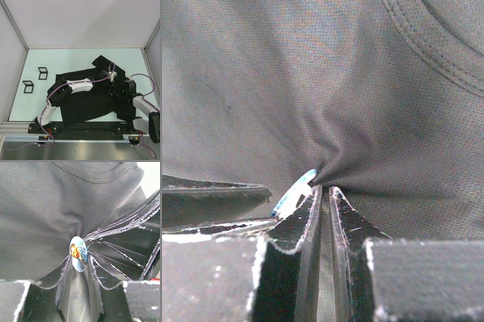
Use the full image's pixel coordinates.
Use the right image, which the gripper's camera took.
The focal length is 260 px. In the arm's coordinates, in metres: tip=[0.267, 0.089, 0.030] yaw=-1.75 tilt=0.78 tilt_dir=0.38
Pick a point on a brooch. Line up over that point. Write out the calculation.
Brooch: at (291, 197)
Where the gripper would land: (330, 189)
Error right in the image ≈ -0.019 m
Error up in the image ≈ -0.004 m
Image right, in the arm's axes = (cos(yaw), sin(yaw)) = (cos(-1.75), sin(-1.75)) = (-0.178, -0.984)
Image up, in the arm's axes = (-sin(yaw), cos(yaw)) = (0.984, -0.178)
Move = error right × image right + error up × image up = -0.019 × (-0.178, -0.984) + (-0.004) × (0.984, -0.178) = (-0.001, 0.019) m
Target = tip + move = (0.267, 0.089) + (-0.001, 0.019) = (0.266, 0.108) m
Distance to move = √((-0.001)² + 0.019²) = 0.019 m
Lined up already (within 0.02 m)? 0.019 < 0.02, so yes
